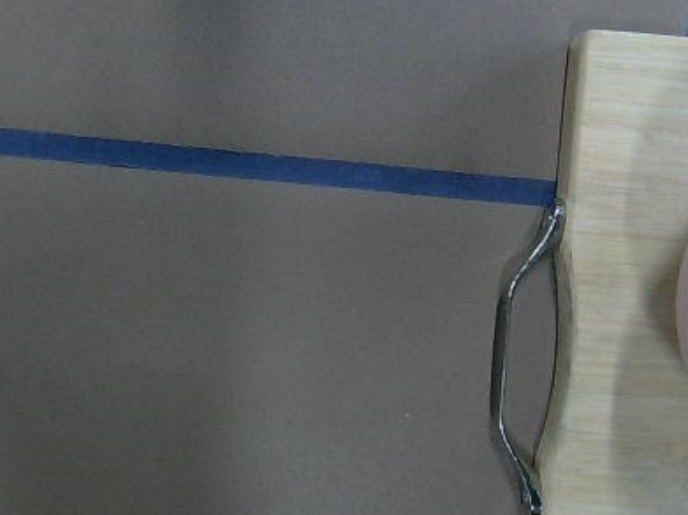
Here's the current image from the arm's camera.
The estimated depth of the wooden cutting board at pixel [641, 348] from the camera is 29.9 centimetres.
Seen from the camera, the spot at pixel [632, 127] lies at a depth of 29.5 centimetres.
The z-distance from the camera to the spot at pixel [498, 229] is 30.8 centimetres.
